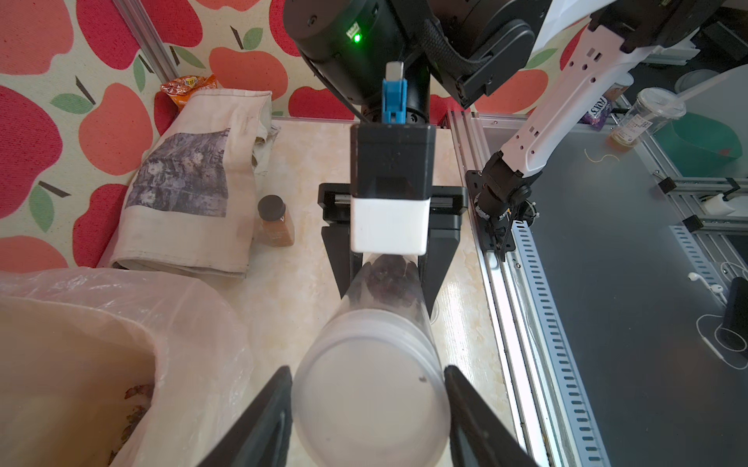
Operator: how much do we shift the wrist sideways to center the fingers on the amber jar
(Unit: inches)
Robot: 6.4 inches left.
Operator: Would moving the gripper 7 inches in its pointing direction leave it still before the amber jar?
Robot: Yes.
